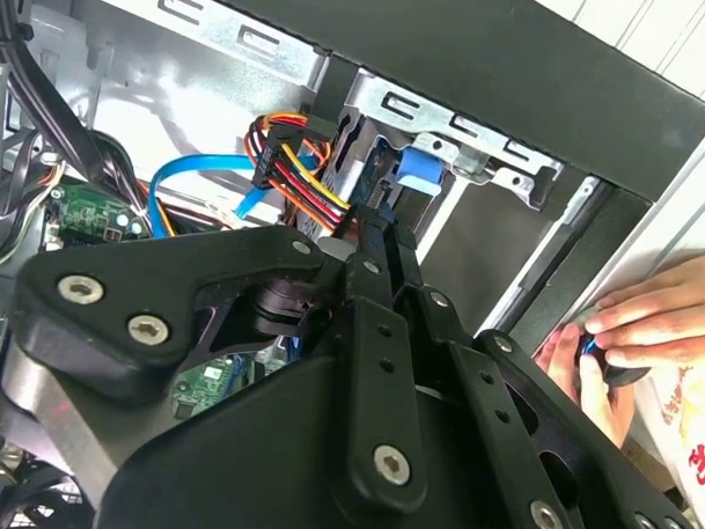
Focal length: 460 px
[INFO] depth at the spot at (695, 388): 62.0 cm
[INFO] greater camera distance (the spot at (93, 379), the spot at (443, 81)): The spot at (443, 81)
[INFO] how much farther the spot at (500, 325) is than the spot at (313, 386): 11.8 cm
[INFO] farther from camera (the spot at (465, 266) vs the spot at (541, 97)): The spot at (465, 266)
